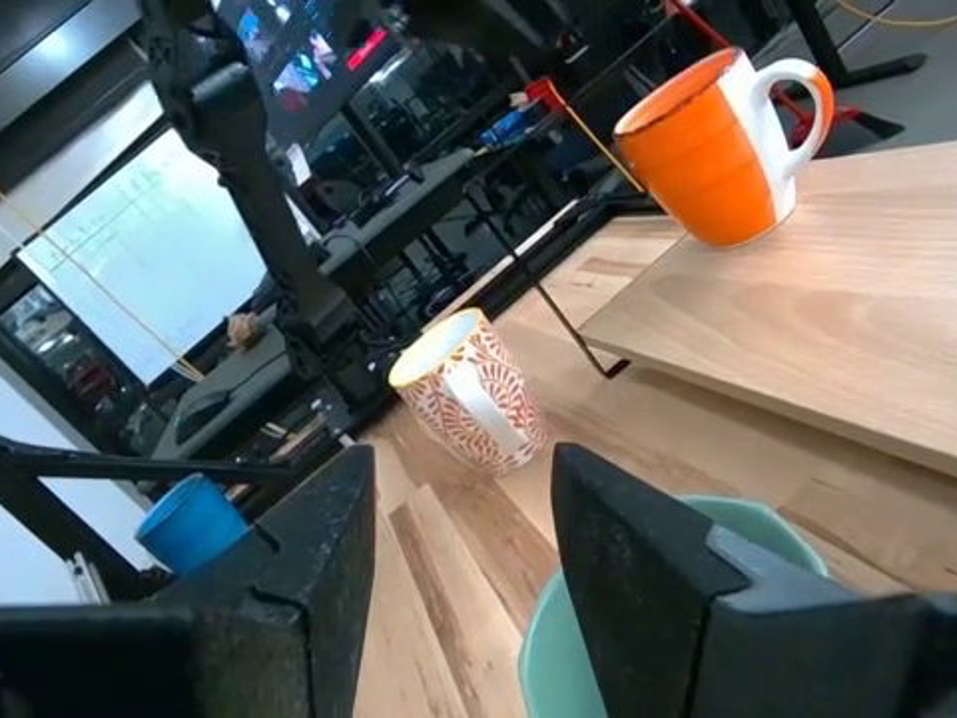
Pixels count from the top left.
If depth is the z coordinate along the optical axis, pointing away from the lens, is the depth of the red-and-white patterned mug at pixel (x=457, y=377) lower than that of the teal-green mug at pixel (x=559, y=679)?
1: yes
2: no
2
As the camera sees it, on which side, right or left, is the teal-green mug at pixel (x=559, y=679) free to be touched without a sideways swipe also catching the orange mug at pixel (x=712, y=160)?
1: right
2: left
2
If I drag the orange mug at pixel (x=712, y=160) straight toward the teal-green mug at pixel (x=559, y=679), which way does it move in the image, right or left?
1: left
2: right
1
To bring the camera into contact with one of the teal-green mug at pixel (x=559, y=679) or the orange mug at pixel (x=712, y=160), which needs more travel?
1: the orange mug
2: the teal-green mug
1
